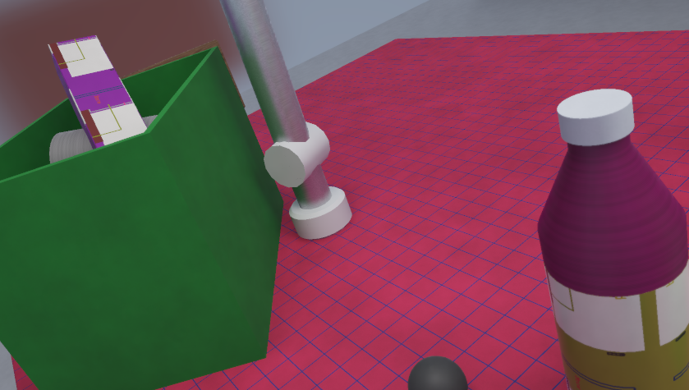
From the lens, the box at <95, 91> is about 53 centimetres away.
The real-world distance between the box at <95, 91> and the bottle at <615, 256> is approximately 48 centimetres.
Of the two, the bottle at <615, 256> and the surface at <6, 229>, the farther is the surface at <6, 229>.
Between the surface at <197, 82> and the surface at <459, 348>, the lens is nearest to the surface at <459, 348>.
